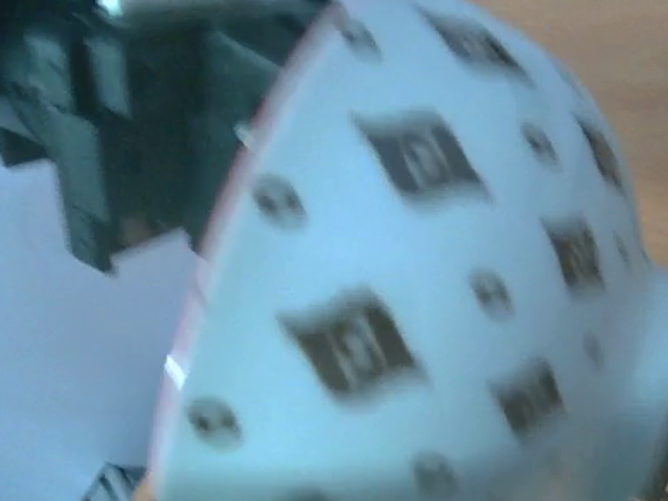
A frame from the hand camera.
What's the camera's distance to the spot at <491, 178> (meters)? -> 0.074 m
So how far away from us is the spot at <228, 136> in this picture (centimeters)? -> 17.8 cm
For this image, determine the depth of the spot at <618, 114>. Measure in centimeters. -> 46.2 cm
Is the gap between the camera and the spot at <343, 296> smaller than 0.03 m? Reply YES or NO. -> NO
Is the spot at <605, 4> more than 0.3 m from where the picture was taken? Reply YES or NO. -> YES
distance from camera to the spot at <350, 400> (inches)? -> 2.7 in
